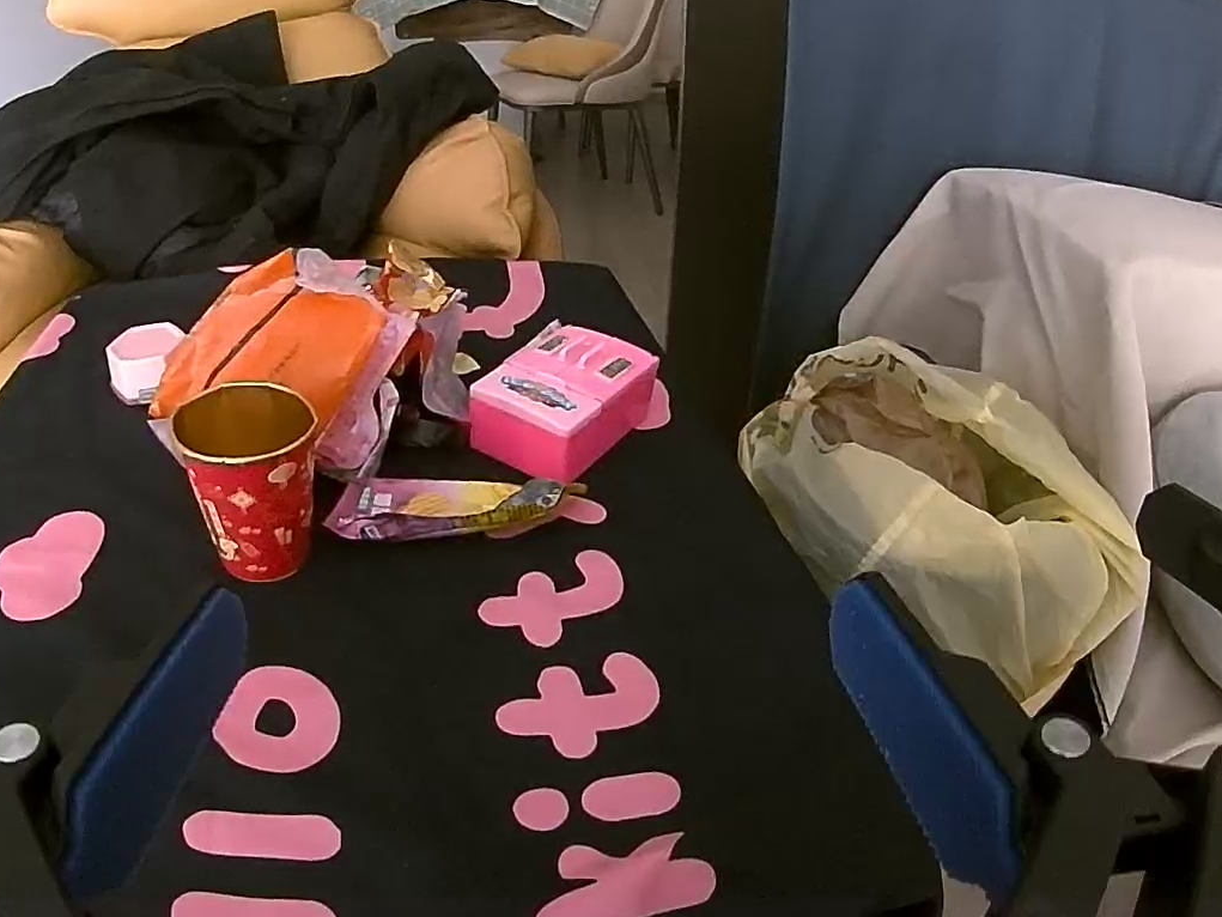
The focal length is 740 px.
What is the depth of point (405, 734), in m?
0.279
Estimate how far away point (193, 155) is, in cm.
71.9
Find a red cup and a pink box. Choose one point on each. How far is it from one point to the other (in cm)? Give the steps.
Red cup: pixel (266, 459), depth ≈ 30.6 cm
Pink box: pixel (565, 394), depth ≈ 43.1 cm
Offset in the image plane ≈ 13.8 cm
Depth offset = 43.1 − 30.6 = 12.5 cm
Distance = √(offset in the image plane² + depth offset²) = √(13.8² + 12.5²) = 18.6 cm
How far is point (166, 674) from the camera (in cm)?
8.0
